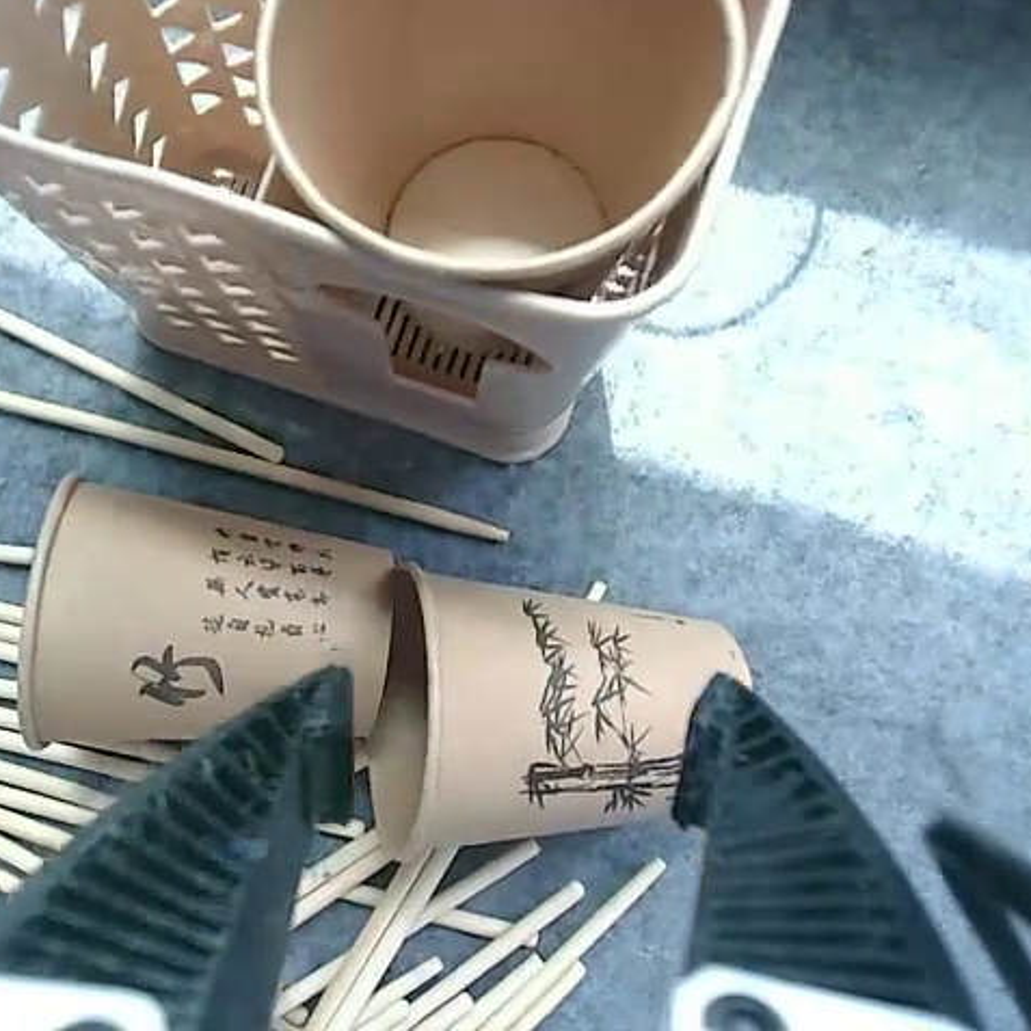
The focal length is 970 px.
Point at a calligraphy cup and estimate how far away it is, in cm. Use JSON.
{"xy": [204, 619], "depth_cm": 23.6}
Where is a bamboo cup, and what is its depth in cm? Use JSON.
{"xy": [565, 705], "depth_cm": 22.7}
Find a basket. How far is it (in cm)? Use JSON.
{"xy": [87, 124], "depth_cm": 24.1}
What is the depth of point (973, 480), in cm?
30.1
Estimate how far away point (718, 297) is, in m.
0.31
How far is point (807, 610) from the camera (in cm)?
29.7
